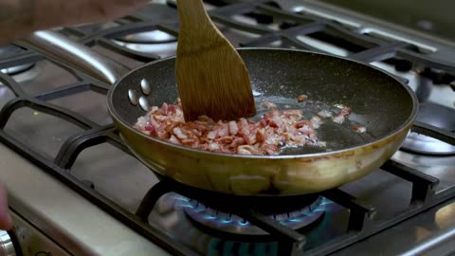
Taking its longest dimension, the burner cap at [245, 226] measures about 0.10 m.
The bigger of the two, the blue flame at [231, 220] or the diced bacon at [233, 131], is the diced bacon.
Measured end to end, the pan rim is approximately 0.23 m.
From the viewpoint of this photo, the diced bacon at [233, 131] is 0.82 m away.
